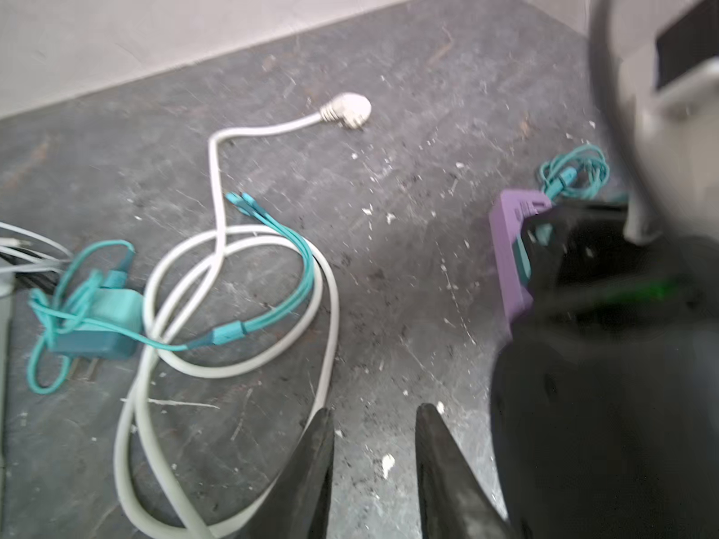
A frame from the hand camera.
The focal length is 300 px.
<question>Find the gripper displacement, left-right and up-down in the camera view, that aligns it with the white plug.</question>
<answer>left: 1.1 inches, up: 2.9 inches</answer>
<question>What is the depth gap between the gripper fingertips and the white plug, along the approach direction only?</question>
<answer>about 12.3 inches</answer>
